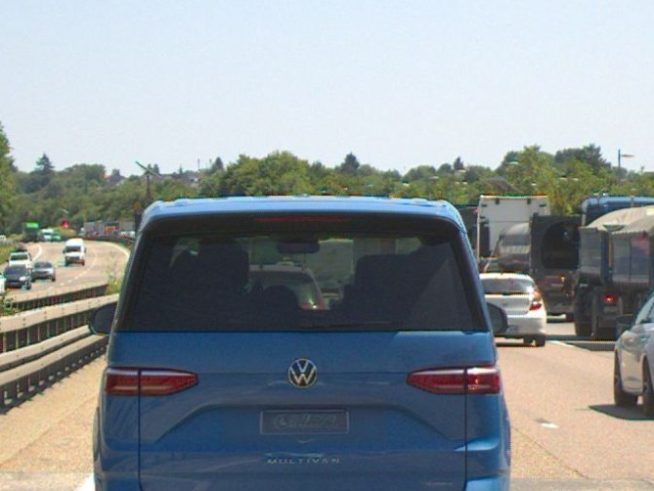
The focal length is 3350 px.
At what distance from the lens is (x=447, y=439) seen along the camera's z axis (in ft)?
47.4

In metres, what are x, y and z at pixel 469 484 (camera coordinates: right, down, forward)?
(0.62, 1.02, 14.42)

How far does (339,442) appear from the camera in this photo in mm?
14394

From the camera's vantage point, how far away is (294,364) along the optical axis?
47.1ft

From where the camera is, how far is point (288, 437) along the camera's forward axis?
14.5 metres

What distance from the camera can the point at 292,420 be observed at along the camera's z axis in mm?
14395

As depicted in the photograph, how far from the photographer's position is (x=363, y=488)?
47.1 feet

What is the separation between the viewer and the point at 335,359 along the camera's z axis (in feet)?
47.1

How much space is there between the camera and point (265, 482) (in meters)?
14.4

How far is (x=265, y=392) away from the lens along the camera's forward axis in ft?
47.1

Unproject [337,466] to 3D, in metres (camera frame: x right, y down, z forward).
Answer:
(0.05, 0.93, 14.29)
